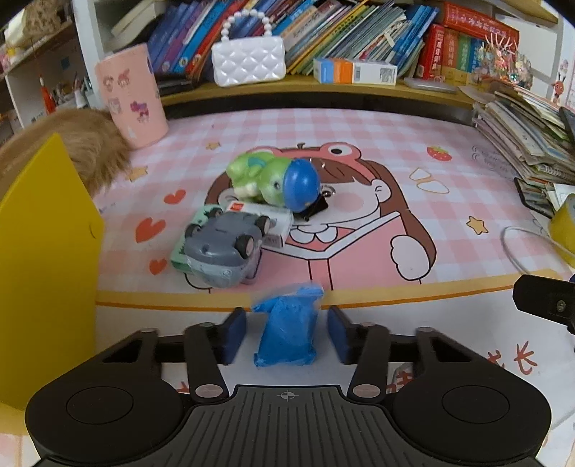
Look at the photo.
Which of these two is further from the camera: the point at column 103, row 270, the point at column 503, row 148?
the point at column 503, row 148
Estimate depth: the point at column 156, row 302. I need it in mm.
approx. 178 mm
what depth is the point at column 280, row 27 at
I need it in mm.
approx. 358 mm
Report the depth value at the point at column 212, row 439. I need it in mm.
approx. 44 mm
How far into the scene is the point at column 111, row 133, counting from the camera? I need it in mm.
approx. 310 mm
